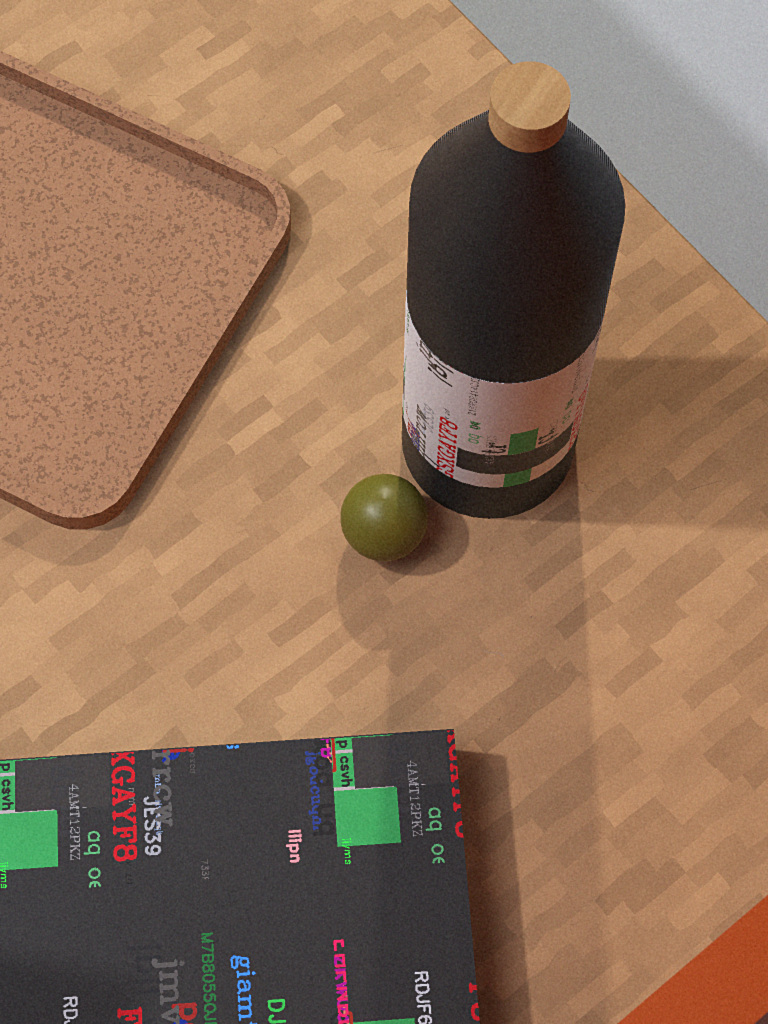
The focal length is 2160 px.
Query: Is the ball near (384, 517) further away from the camera than the bottle near (506, 297)? Yes or no?
Result: Yes
Query: What's the difference between how far the surface at (718, 96) is and how far the surface at (298, 817) is from the camera?
Result: Around 1.061 meters
Query: How far do you reckon the surface at (298, 817) is from the ball near (384, 517)?
Result: Around 0.150 meters
